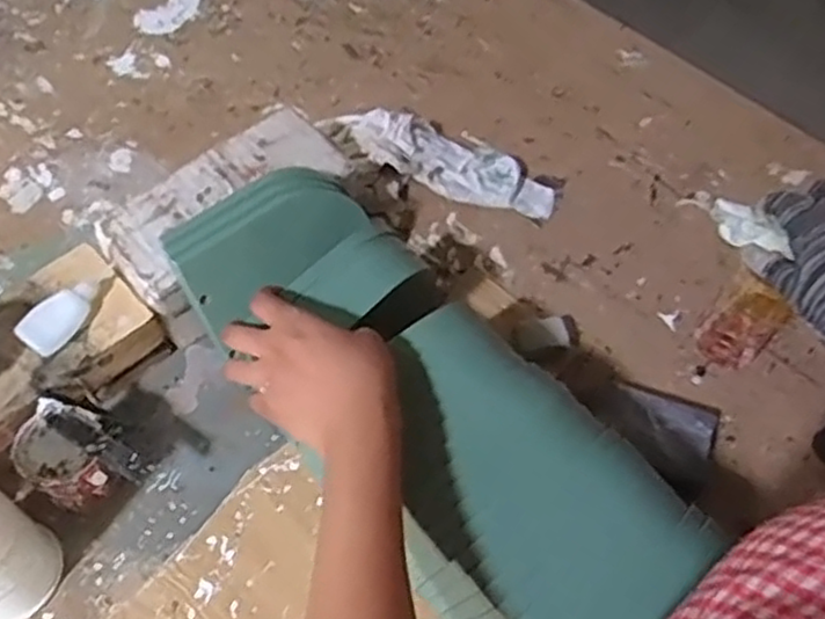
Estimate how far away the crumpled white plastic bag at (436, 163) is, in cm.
82.2
